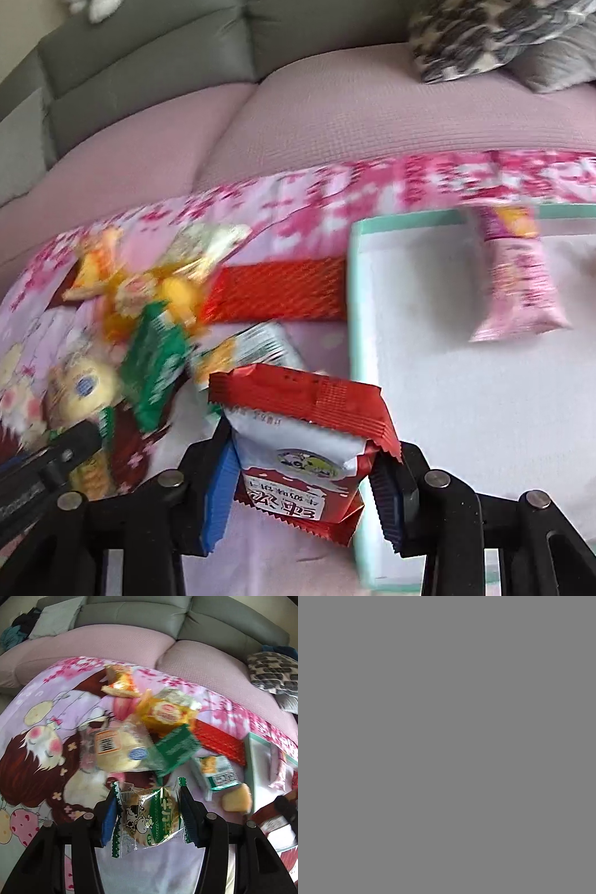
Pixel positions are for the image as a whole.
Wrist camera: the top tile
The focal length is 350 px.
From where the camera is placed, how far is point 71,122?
0.876 m

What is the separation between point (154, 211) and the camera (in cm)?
40.3

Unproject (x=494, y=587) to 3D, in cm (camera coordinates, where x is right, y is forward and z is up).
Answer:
(9.9, 10.7, -14.3)

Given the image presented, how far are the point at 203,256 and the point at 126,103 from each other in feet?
2.849

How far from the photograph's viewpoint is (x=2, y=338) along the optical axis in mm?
341

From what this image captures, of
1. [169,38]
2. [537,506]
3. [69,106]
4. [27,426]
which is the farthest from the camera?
[69,106]

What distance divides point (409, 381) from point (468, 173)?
22.4 cm

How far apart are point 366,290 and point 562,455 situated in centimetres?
16.7

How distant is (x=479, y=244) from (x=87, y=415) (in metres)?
0.294

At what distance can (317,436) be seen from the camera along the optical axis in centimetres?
8.4

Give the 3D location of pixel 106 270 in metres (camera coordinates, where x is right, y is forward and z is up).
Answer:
(-0.187, 0.306, 0.030)

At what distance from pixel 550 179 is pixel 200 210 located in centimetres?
37.1

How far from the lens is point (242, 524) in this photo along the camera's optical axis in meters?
0.167

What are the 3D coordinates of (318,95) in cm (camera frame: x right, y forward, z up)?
(3.0, 47.4, 31.3)

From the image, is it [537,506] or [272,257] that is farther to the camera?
[272,257]

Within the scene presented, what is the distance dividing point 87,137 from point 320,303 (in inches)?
43.01

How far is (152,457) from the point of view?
0.208 metres

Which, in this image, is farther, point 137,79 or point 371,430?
point 137,79

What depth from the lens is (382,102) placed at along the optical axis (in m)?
0.404

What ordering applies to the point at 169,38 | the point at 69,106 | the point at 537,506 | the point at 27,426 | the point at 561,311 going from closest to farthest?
the point at 537,506
the point at 561,311
the point at 27,426
the point at 169,38
the point at 69,106

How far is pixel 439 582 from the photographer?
4.2 centimetres

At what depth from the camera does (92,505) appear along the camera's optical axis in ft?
0.211

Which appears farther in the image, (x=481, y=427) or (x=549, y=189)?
(x=549, y=189)
